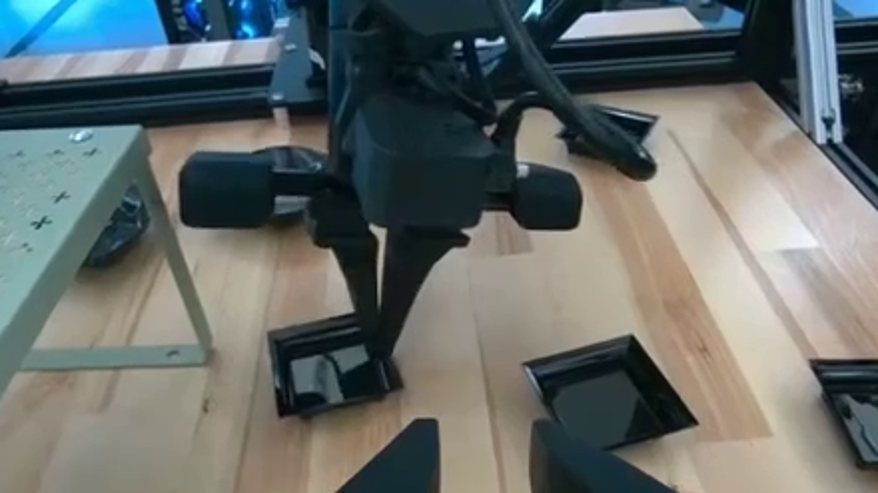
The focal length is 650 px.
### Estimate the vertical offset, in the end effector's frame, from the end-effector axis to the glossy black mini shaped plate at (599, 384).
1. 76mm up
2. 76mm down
2.

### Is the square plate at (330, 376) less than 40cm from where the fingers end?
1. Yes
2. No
1.

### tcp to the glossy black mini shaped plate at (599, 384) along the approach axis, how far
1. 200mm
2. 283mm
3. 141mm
1.

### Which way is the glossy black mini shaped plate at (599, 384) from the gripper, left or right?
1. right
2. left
1.

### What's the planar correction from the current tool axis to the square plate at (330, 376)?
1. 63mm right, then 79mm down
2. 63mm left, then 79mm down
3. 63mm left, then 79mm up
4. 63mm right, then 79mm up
2.

